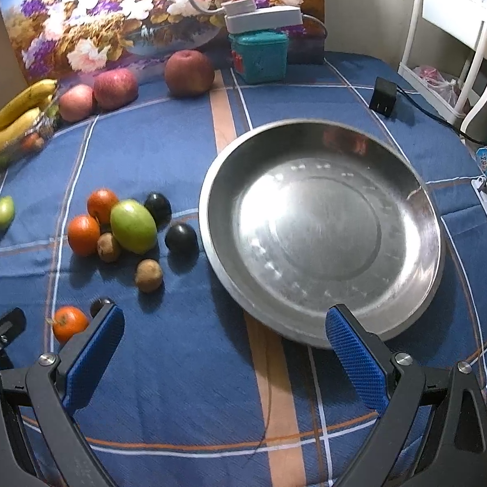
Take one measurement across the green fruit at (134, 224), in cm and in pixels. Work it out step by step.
True span ≈ 3.8 cm
Opposite edges: (116, 239), (150, 213)
Span in the image = sqrt((150 - 116)^2 + (239 - 213)^2) = 43 px
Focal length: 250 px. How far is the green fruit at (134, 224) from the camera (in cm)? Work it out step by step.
Distance = focal length * true span / span in the image = 250 * 3.8 / 43 = 22.1 cm
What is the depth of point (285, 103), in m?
0.320
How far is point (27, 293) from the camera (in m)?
0.222
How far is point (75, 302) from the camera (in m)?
0.213
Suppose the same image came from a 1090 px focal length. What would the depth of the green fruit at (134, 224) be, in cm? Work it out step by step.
Distance = focal length * true span / span in the image = 1090 * 3.8 / 43 = 96.3 cm
